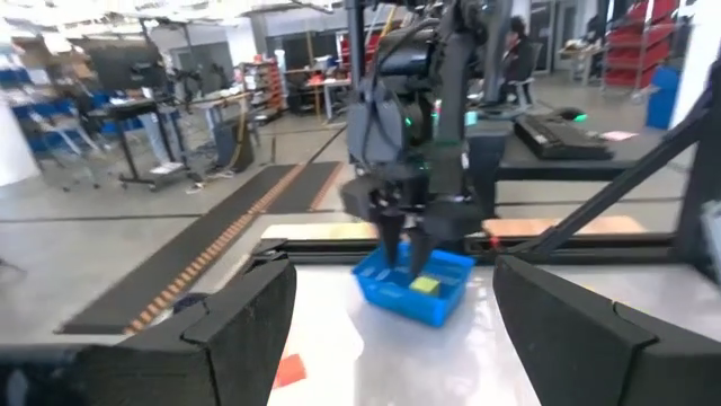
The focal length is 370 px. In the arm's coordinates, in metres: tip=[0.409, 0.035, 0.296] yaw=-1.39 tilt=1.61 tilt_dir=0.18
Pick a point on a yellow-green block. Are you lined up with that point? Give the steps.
Yellow-green block: pixel (429, 287)
Spot straight below the gripper: below the image
Offset right in the image ~ 0.062 m
Offset up in the image ~ 0.370 m
Image right, in the arm's axes = (cos(yaw), sin(yaw)) = (cos(-1.39), sin(-1.39)) = (0.180, -0.984)
Image up, in the arm's axes = (-sin(yaw), cos(yaw)) = (0.984, 0.180)
Move = offset right * image right + offset up * image up = 0.062 * (0.180, -0.984) + 0.370 * (0.984, 0.180) = (0.375, 0.006) m
New position = tip + move = (0.409, 0.035) + (0.375, 0.006) = (0.784, 0.041) m
Distance to move = sqrt(0.375**2 + 0.006**2) = 0.375 m
Lined up (within 0.02 m)? 0.375 >= 0.02, so no
